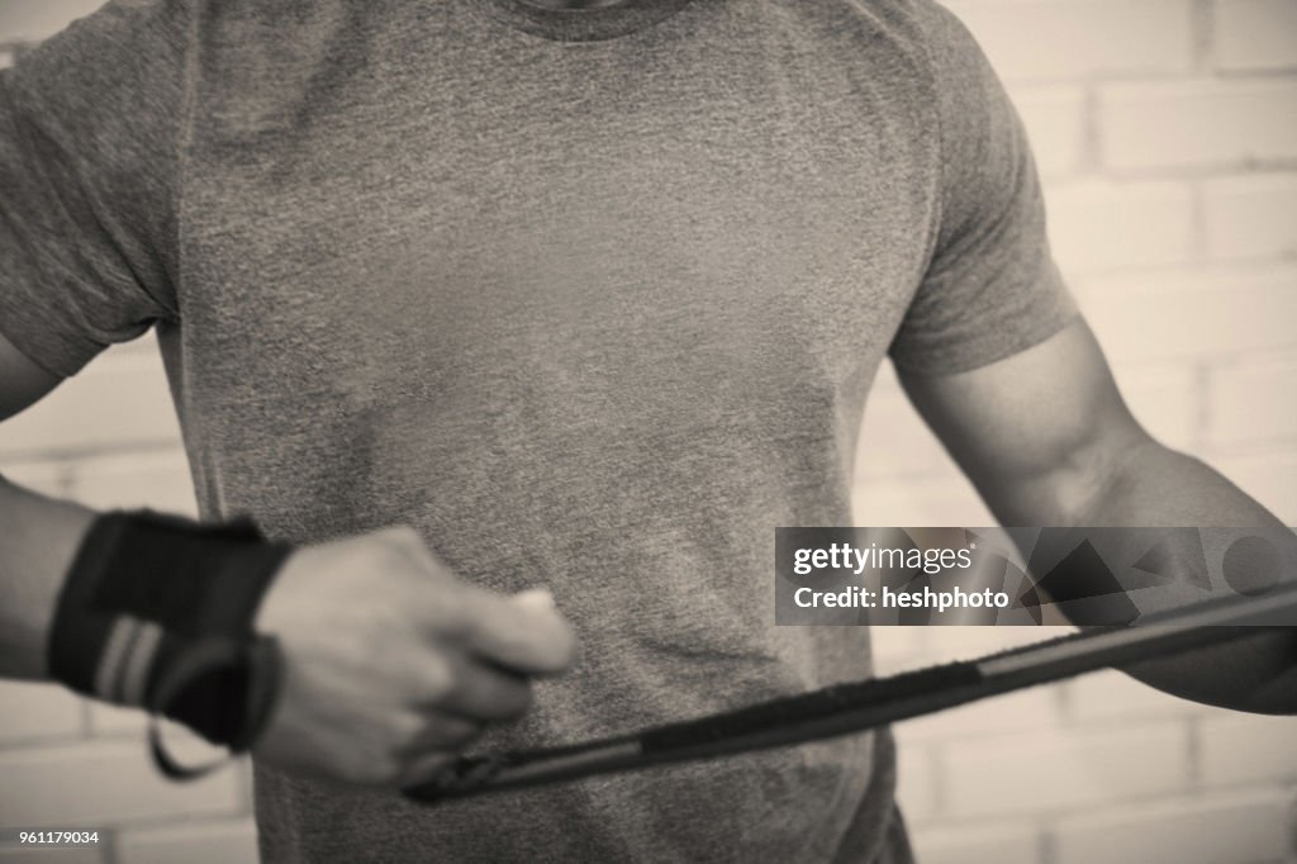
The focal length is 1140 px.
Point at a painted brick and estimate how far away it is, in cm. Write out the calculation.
Pixel: (1065, 769)
Endpoints: (946, 782), (1187, 751)
Apparent size = √((1187 - 946)² + (782 - 751)²) = 243 px
Actual size ≈ 21.9 cm
Distance = focal length · actual size / apparent size = 1140 · 21.9 / 243 = 102.7 cm
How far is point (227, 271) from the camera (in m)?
0.564
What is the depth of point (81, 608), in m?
0.428
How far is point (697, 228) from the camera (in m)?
0.619
